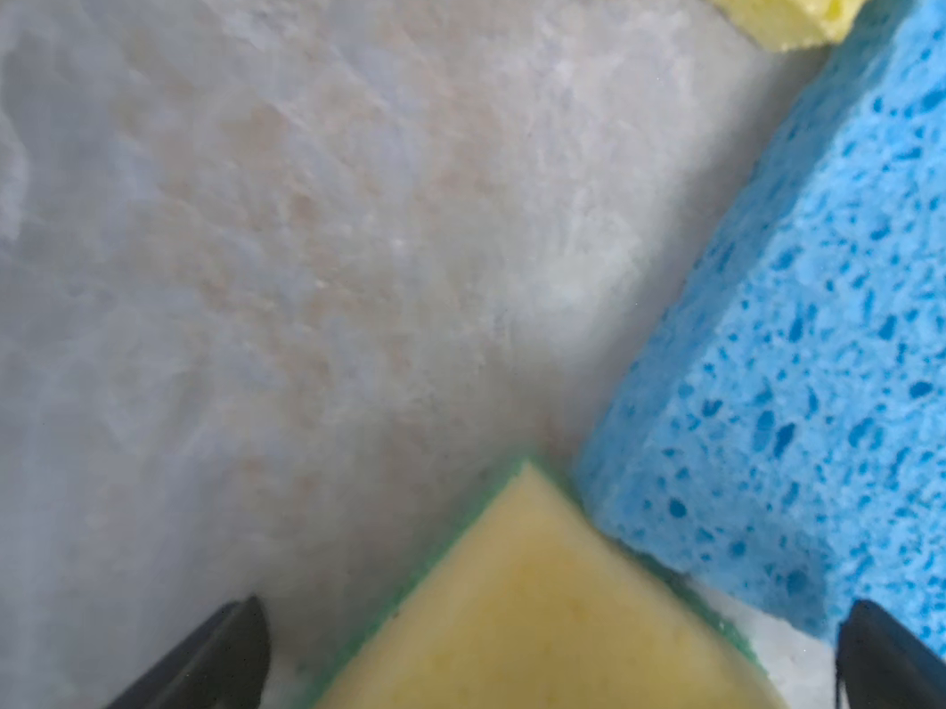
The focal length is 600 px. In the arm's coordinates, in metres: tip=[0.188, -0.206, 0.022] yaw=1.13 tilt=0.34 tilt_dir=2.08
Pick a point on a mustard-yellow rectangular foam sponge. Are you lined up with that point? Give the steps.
Mustard-yellow rectangular foam sponge: at (512, 697)
Spot straight below the gripper: (551, 625)
Offset right in the picture ≈ -0.007 m
Offset up in the picture ≈ -0.003 m
Picture right, in the arm's axes = (cos(yaw), sin(yaw)) = (cos(1.13), sin(1.13)) = (0.427, 0.904)
Picture up, in the arm's axes = (-sin(yaw), cos(yaw)) = (-0.904, 0.427)
Move = offset right × picture right + offset up × picture up = -0.007 × (0.427, 0.904) + (-0.003) × (-0.904, 0.427) = (0.000, -0.008) m
Goal = tip + move = (0.188, -0.206) + (0.000, -0.008) = (0.188, -0.214) m
Distance to move = √(0.000² + (-0.008)²) = 0.008 m
Lined up (within 0.02 m)? 0.008 < 0.02, so yes
